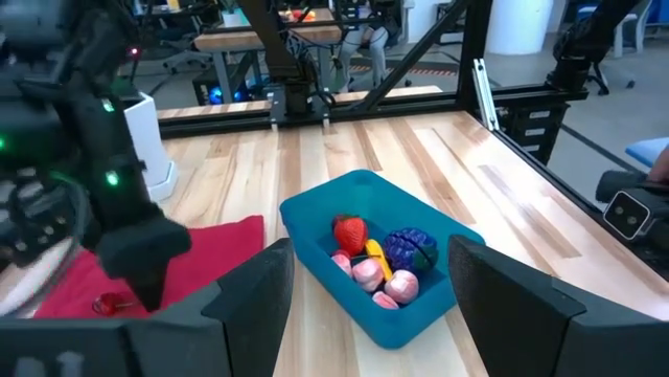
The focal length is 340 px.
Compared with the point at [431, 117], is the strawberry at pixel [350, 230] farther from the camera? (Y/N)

N

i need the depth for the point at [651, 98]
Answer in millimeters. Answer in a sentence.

The camera is separated from the point at [651, 98] by 3002 mm.

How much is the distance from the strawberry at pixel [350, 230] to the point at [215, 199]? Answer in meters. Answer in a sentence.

From the strawberry at pixel [350, 230] to the point at [215, 199] it is 0.240 m.

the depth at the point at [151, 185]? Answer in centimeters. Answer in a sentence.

The camera sees the point at [151, 185] at a depth of 50.3 cm.

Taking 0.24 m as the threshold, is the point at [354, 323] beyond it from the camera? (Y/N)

Y

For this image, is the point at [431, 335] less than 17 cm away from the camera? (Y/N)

N

